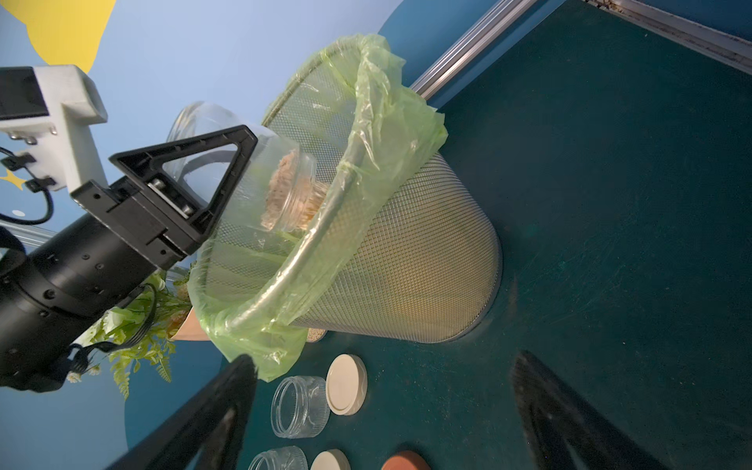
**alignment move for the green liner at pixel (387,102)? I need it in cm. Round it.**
right: 0, up: 8

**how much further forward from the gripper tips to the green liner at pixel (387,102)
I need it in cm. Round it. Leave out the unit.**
11

